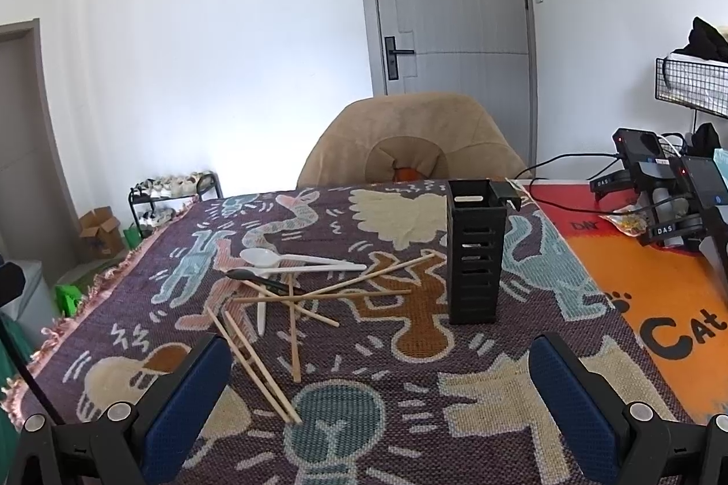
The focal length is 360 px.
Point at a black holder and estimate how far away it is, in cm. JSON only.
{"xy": [478, 211], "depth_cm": 27.9}
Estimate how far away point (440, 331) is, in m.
0.328
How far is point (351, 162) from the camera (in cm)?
88.4
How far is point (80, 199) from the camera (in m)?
2.127
